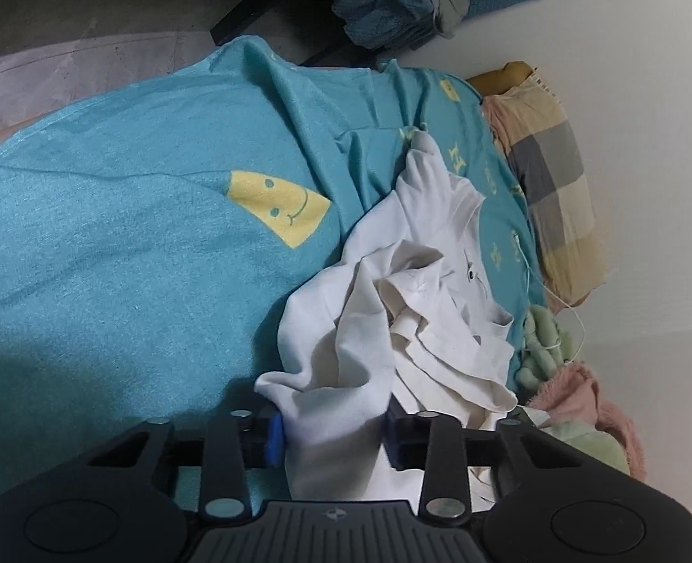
**Is the checked pillow near (549, 183) set back farther from the camera than the point at (453, 386)?**
Yes

**Tell me if the point at (655, 306) is nearer to the camera than 2000 mm.**
Yes

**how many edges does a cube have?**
12 edges

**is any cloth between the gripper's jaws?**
Yes, there's a piece of white cloth between them.

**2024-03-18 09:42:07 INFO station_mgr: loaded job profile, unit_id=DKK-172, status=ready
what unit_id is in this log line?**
The unit_id is DKK-172.

**In terms of depth, which comes first from the camera: the crumpled white T-shirt near (409, 309) or the teal bed sheet near (105, 259)?**
The teal bed sheet

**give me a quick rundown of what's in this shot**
A black gripper is at a crumpled white garment on a teal sheet with yellow prints, with a checked pillow and some soft green and pink items along the wall.

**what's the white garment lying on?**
a teal sheet with yellow prints

